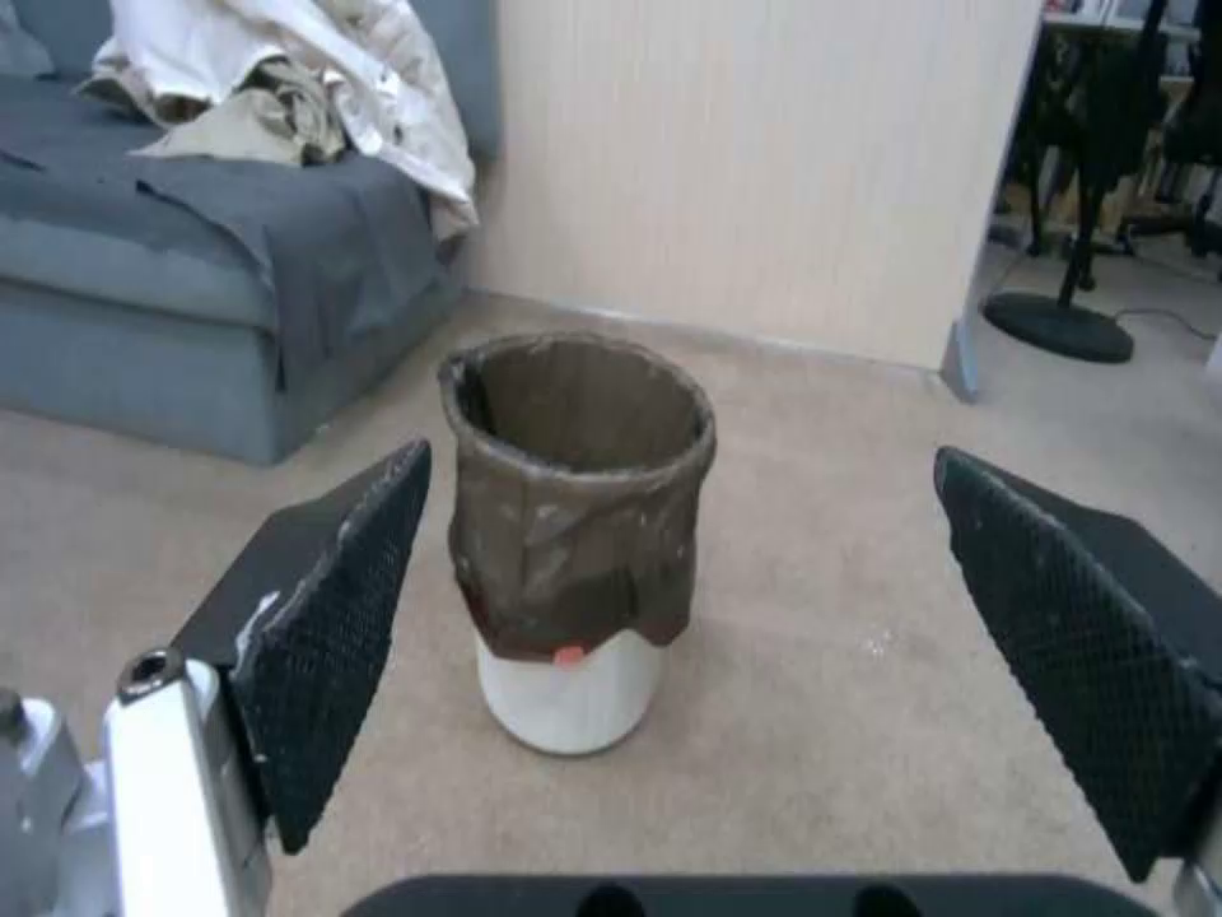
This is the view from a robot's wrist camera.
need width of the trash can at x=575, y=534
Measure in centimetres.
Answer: About 21.6 cm
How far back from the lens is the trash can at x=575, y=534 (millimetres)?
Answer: About 482 mm
